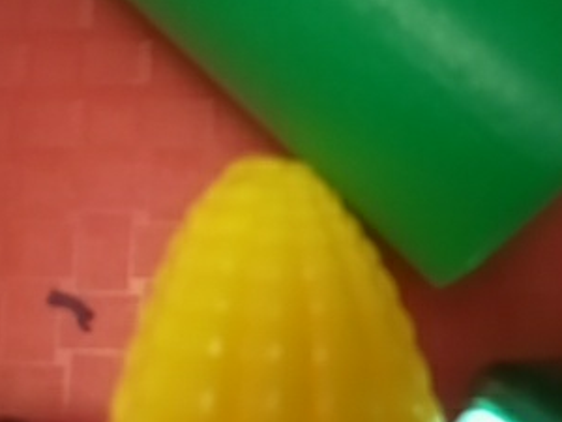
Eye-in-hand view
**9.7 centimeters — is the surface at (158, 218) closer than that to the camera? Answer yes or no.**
Yes

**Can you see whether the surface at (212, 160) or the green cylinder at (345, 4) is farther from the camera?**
The surface at (212, 160)

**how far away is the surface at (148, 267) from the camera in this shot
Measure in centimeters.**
Approx. 7.3 centimeters

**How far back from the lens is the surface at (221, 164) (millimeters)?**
Approx. 76 millimeters

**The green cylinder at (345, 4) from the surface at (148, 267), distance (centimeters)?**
Approx. 3.8 centimeters

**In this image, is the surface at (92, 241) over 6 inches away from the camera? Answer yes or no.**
No

